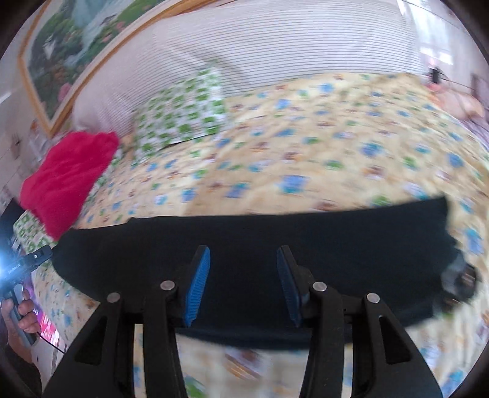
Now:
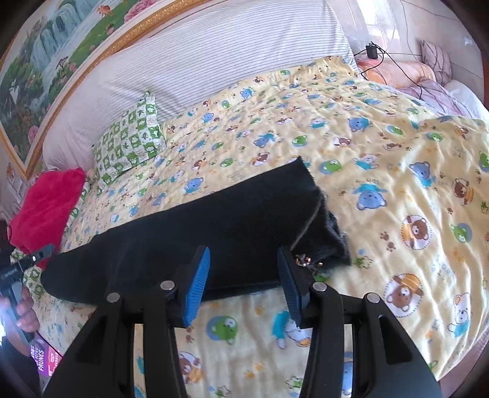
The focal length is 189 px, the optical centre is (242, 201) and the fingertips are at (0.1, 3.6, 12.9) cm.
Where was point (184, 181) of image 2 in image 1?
[273, 174]
